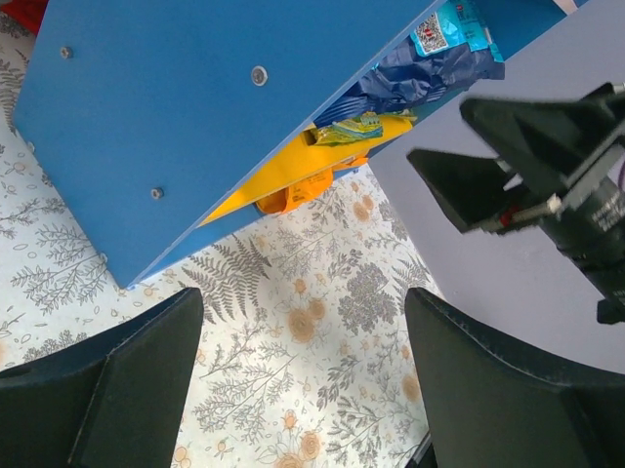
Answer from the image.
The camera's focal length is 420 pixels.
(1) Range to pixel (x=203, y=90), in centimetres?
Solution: 27.4cm
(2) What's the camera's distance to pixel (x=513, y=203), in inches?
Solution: 12.5in
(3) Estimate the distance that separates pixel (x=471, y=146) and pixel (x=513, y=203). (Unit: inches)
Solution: 19.0in
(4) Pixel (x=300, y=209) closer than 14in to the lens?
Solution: nope
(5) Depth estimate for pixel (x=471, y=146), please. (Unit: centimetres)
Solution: 75.9cm
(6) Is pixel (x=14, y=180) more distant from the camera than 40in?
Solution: nope
